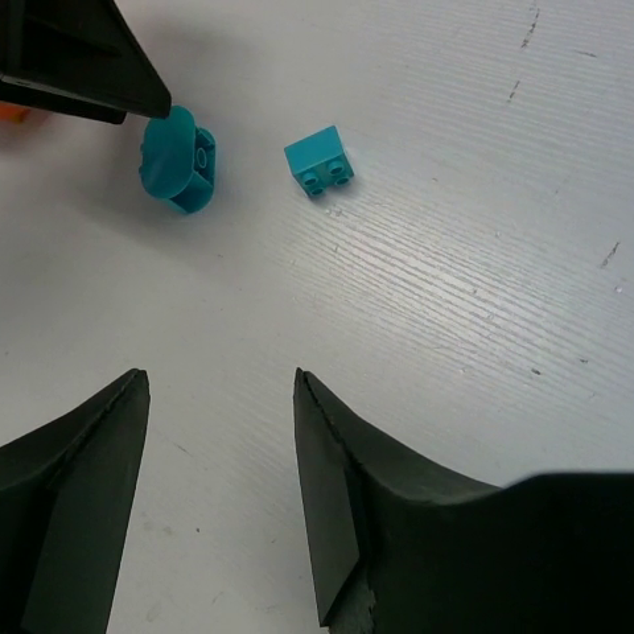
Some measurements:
Operator: Going sideways from the left border of the picture to the small teal brick at (318, 165), would the path cross the lego at (178, 151)'s horizontal position?
(A) no
(B) yes
Robot: B
Operator: Viewed from the camera, which direction does the lego at (178, 151) move if it trades places with the small teal brick at (318, 165): left or right?
(A) left
(B) right
Robot: B
